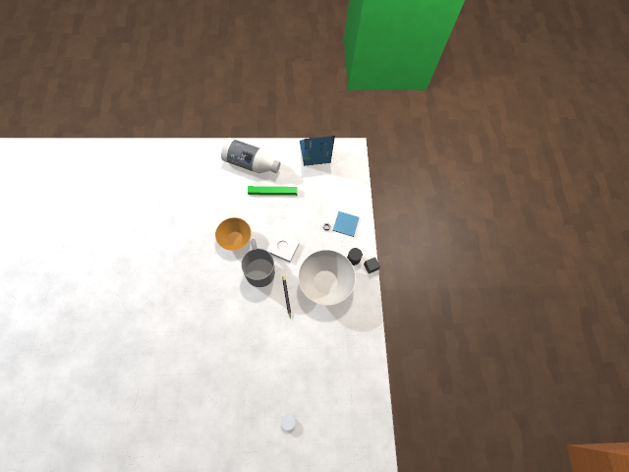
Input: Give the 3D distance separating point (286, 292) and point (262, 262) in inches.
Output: Approximately 3.6 inches.
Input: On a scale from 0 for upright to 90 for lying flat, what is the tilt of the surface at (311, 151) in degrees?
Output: Approximately 0°.
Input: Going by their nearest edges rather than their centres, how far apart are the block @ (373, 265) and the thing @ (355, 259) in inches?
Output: Approximately 0.4 inches.
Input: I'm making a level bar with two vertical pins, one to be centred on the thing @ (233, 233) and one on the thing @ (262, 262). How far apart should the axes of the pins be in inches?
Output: Approximately 4.1 inches.
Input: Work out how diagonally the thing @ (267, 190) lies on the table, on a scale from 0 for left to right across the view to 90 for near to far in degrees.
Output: Approximately 1°.
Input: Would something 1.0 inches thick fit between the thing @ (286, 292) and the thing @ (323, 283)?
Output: Yes.
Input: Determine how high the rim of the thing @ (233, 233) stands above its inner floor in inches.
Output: Approximately 1.2 inches.
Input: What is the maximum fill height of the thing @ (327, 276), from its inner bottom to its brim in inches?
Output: Approximately 1.8 inches.
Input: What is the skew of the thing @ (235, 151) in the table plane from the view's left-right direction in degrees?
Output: Approximately 21°.
